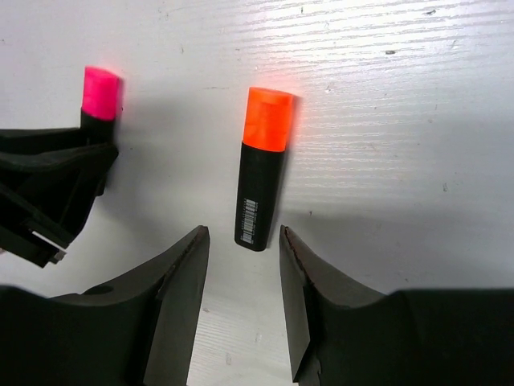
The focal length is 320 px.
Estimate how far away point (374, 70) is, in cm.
15.8
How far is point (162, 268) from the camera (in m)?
0.093
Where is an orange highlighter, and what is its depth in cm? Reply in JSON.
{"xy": [270, 108], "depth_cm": 17.5}
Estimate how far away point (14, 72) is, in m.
0.287
